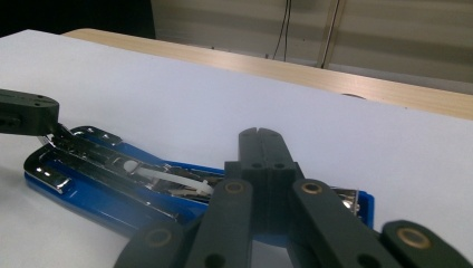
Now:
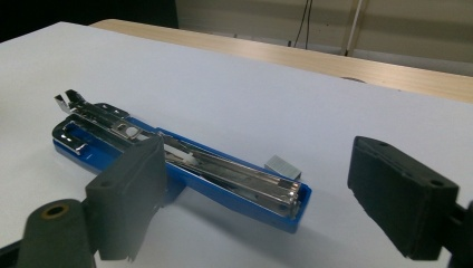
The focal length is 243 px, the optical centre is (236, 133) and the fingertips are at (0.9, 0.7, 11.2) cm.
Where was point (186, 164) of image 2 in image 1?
[202, 195]
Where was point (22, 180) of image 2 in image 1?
out of view
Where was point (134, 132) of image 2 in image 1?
[133, 166]
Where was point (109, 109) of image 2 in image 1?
[96, 134]
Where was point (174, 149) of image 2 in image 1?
[186, 179]
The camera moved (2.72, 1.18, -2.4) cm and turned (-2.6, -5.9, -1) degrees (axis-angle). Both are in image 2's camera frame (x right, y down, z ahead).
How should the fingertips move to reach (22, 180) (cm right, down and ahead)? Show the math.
In image 1: out of view, so can't triangulate
Depth ≈ 18.6 cm
Right of the camera = (x - centre x) · depth / focal length = (22 - 236) · 18.6 / 243 = -16.4 cm
Down from the camera = (y - centre y) · depth / focal length = (180 - 133) · 18.6 / 243 = 3.6 cm
Offset = (right, down, depth) - fingertips = (-16.4, 3.6, 18.6) - (0.9, 0.7, 11.2) = (-17.3, 2.9, 7.4) cm
Is that point where the fingertips would close? no
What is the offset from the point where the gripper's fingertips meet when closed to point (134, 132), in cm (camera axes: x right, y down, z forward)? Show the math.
In image 1: (133, 166)
Lens distortion: small
Corrected for the turn = (133, 166) rotated by (2.6, 5.9, 1) degrees = (161, 152)
Parallax in x = 161 - 134 = 27 px
Pixels from centre = 161 - 236 = -75 px
Depth = (focal length · move right - pixels from centre · move ahead) / parallax = (243 · 2.72 - (-75) · (-2.4)) / 27 = (660.96 - 180) / 27 = 480.96 / 27 = 17.8 cm
Right of the camera = (x - centre x) · depth / focal length = (134 - 236) · 17.8 / 243 = -7.5 cm
Down from the camera = (y - centre y) · depth / focal length = (132 - 133) · 17.8 / 243 = -0.1 cm
Offset = (right, down, depth) - fingertips = (-7.5, -0.1, 17.8) - (0.9, 0.7, 11.2) = (-8.4, -0.8, 6.6) cm
Is that point where the fingertips would close? no
